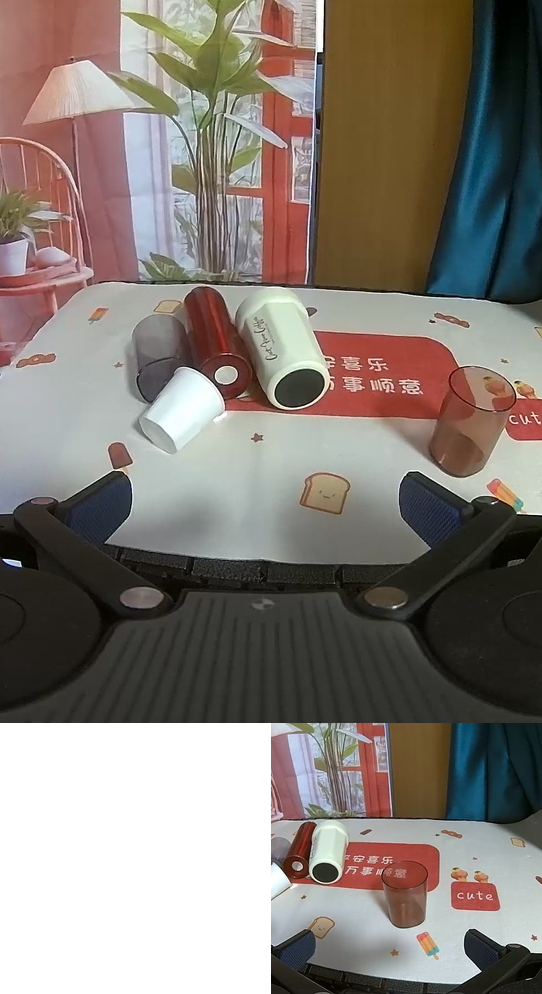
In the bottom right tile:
Side to side, the width of the large white cup at (x=327, y=855) is about 75 millimeters.
In the real scene, the large white cup at (x=327, y=855) and the red metallic tumbler at (x=300, y=854) are separated by 86 millimeters, point to point.
